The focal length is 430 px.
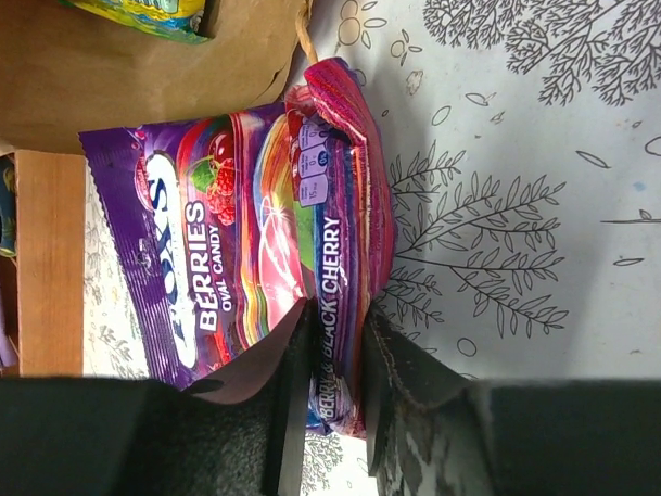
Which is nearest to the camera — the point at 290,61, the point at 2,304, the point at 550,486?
the point at 550,486

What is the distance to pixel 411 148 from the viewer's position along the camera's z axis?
14.0 cm

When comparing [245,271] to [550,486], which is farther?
[245,271]

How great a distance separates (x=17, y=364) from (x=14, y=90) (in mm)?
314

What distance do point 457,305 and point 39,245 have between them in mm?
356

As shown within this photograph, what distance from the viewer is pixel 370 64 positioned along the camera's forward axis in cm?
15.0

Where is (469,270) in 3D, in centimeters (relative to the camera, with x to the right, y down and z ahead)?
(4.3, 0.7, 12.9)

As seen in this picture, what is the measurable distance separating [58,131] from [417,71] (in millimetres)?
178

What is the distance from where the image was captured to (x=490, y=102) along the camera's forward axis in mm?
121

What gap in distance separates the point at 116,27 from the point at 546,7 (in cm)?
24.0

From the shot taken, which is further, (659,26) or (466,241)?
(466,241)

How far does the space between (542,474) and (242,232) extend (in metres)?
0.14

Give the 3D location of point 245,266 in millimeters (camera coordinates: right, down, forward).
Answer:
(-31, 7, 158)

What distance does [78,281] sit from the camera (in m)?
0.38

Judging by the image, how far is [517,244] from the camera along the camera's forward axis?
11.8cm

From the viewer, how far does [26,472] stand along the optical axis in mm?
30

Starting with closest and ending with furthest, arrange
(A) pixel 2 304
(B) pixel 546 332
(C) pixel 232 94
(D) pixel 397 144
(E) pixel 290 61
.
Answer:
(B) pixel 546 332, (D) pixel 397 144, (E) pixel 290 61, (C) pixel 232 94, (A) pixel 2 304

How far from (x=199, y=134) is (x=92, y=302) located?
0.896 feet

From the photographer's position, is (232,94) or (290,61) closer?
(290,61)

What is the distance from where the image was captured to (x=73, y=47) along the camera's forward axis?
0.783ft

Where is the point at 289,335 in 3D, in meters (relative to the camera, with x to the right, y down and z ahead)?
(-0.010, 0.022, 0.105)

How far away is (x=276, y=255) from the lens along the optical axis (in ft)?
0.47

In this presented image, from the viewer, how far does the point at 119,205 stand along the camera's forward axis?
19.7cm
